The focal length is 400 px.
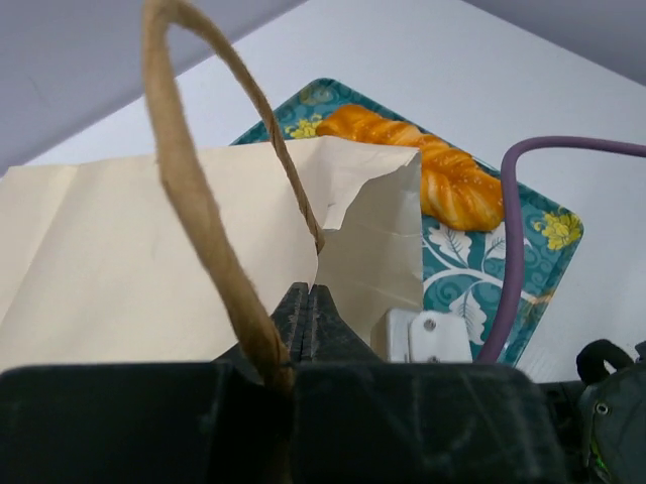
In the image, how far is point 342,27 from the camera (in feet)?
2.013

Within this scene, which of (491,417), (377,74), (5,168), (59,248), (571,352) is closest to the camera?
(491,417)

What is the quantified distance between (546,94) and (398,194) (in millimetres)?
499

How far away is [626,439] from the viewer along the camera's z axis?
0.148 meters

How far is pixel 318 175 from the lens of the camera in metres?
0.188

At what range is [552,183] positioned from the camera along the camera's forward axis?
475mm

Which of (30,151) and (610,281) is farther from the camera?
(30,151)

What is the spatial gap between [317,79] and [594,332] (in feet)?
1.482

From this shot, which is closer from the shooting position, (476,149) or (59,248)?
(59,248)

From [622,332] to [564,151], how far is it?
239 mm

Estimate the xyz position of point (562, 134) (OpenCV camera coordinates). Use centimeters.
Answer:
(31.4, -15.0, 51.9)

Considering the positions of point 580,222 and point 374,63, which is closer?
point 580,222

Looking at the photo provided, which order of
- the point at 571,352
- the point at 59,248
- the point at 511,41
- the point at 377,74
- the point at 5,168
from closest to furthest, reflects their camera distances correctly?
the point at 59,248 → the point at 571,352 → the point at 5,168 → the point at 377,74 → the point at 511,41

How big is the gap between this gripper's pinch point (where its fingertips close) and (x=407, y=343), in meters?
0.065

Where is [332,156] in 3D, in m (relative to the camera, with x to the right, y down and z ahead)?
(0.003, -0.045, 0.193)

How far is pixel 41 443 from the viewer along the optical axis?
0.101ft

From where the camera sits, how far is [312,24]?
61.5 centimetres

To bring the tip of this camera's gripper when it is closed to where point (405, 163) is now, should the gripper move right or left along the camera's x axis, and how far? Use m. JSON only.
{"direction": "right", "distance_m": 0.043}

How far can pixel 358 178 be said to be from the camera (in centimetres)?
17.6

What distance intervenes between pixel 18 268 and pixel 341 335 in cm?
33.2

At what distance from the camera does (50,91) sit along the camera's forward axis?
44.0 cm

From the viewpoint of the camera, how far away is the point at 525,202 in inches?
17.98

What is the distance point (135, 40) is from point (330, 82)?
24.7 cm

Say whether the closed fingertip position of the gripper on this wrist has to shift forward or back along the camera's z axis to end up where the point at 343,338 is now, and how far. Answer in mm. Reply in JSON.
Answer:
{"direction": "back", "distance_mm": 58}

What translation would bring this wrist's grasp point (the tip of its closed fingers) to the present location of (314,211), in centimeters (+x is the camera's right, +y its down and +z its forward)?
(0.1, -3.2, 2.0)

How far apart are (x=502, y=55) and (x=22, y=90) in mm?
633

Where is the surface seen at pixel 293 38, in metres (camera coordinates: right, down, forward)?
(-0.050, -0.317, 0.595)
